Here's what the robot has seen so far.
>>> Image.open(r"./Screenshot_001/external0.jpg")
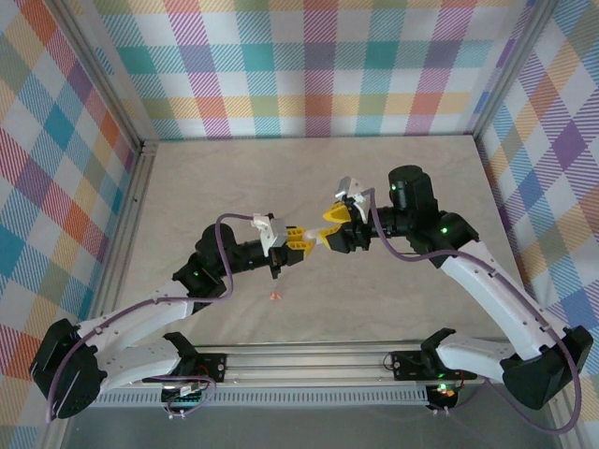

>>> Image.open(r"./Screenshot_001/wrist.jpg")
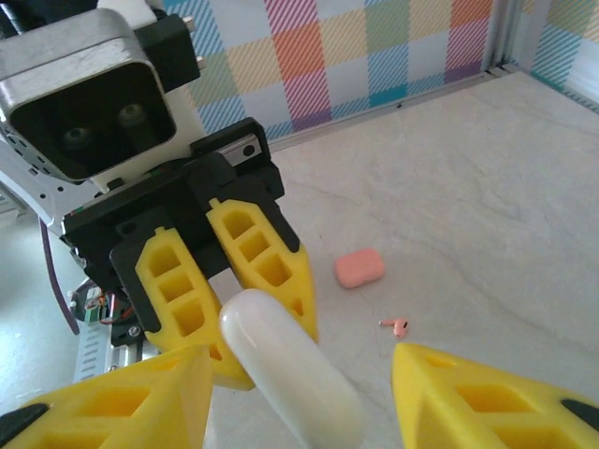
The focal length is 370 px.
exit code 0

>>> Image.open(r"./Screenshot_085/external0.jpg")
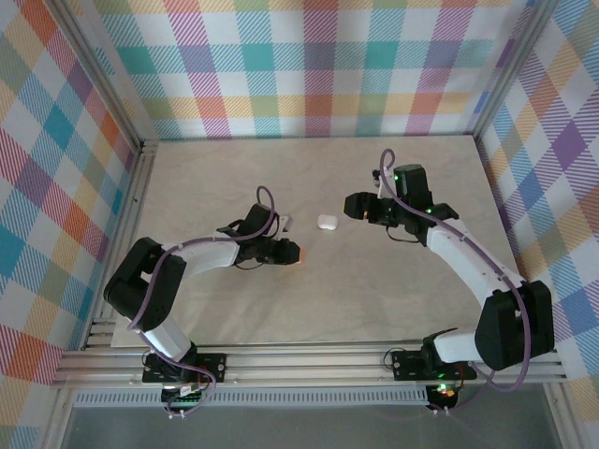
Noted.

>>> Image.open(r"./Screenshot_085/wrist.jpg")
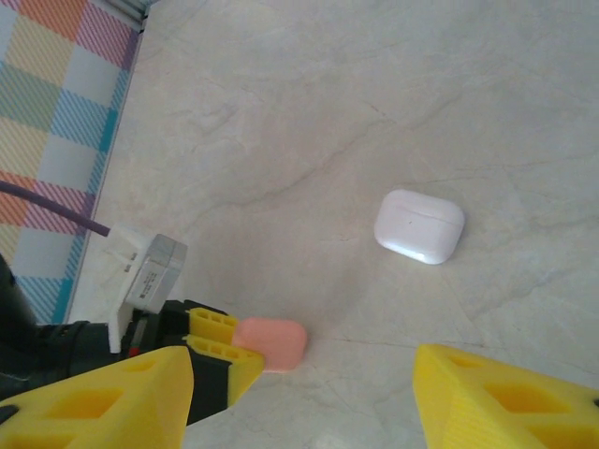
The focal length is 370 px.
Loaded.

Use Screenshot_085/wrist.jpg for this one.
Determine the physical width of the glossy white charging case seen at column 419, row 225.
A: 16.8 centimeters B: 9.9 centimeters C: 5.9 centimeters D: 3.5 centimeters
C
